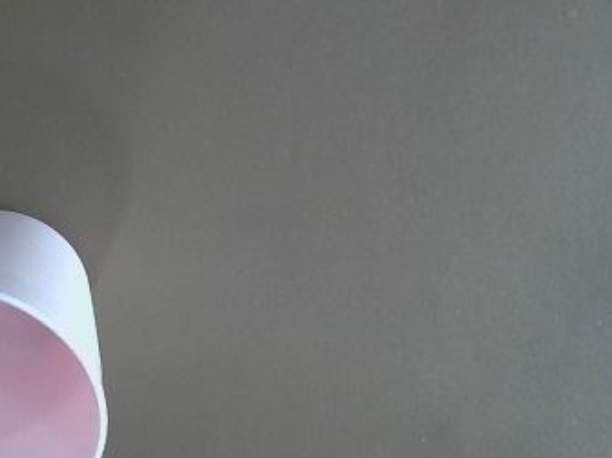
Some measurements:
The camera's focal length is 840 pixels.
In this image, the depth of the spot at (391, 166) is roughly 288 millimeters.
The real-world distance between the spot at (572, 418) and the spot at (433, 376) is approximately 63 millimeters.
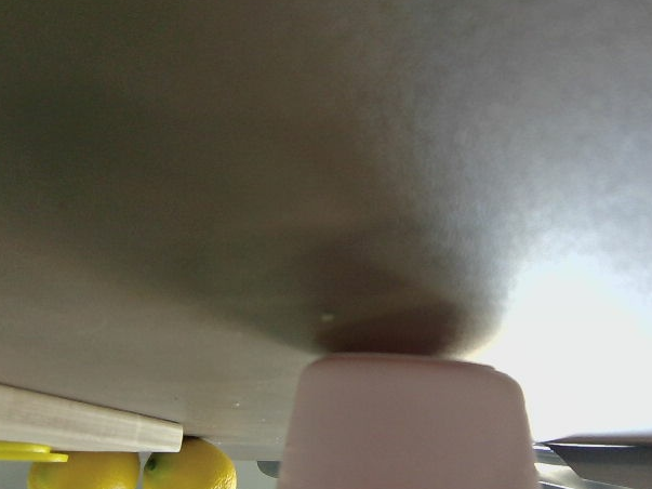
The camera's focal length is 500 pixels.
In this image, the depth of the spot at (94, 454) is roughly 345 millimeters.
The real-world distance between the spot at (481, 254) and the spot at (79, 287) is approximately 76 millimeters.
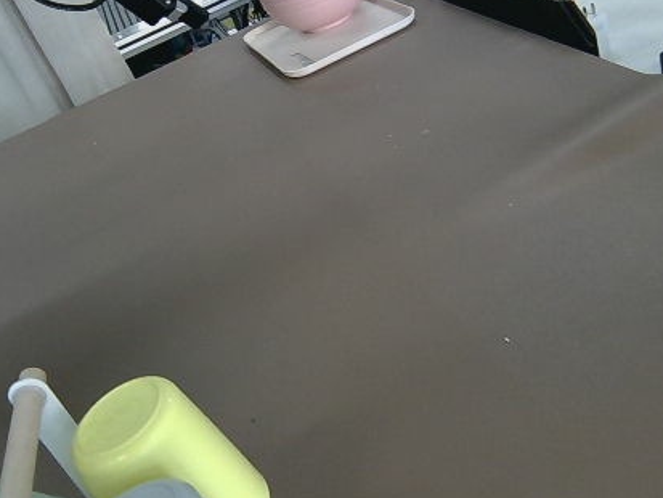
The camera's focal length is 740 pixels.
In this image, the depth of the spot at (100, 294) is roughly 766 millimeters.
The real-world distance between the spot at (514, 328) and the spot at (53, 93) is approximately 1640 millimeters.
